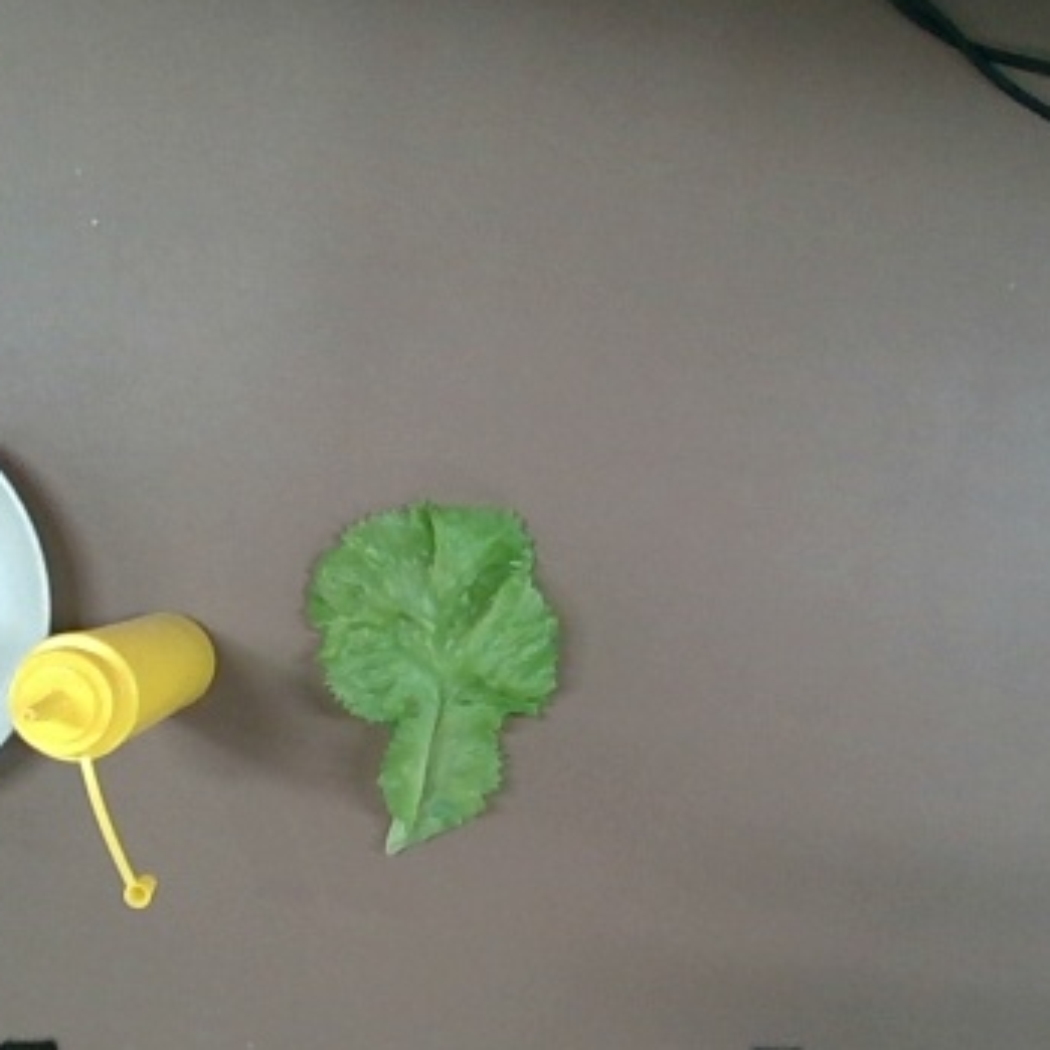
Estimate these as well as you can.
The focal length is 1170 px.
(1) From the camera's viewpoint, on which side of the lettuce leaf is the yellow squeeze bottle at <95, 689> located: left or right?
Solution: left
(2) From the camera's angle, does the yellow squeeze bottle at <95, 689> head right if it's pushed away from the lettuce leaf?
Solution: no
